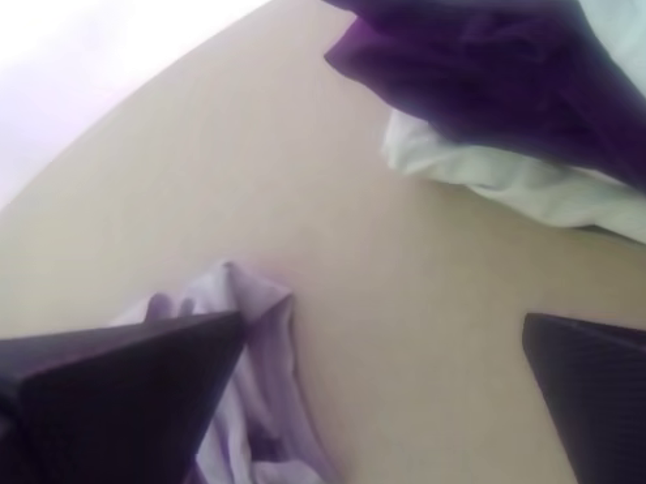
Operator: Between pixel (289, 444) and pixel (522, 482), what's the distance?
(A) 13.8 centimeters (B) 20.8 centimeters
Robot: A
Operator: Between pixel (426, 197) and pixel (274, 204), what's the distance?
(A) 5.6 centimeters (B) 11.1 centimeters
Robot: B
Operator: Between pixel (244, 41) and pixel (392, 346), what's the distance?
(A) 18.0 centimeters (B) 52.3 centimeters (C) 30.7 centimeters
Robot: C
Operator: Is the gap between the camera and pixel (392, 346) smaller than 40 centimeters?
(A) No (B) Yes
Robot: B
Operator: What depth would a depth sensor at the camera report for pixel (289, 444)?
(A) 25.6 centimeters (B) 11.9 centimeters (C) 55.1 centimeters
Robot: A
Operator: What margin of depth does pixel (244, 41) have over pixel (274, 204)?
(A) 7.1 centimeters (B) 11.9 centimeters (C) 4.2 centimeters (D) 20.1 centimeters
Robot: A
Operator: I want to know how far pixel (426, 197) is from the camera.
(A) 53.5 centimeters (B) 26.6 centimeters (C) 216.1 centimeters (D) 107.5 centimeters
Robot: B
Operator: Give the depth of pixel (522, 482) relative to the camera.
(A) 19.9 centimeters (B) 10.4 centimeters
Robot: A
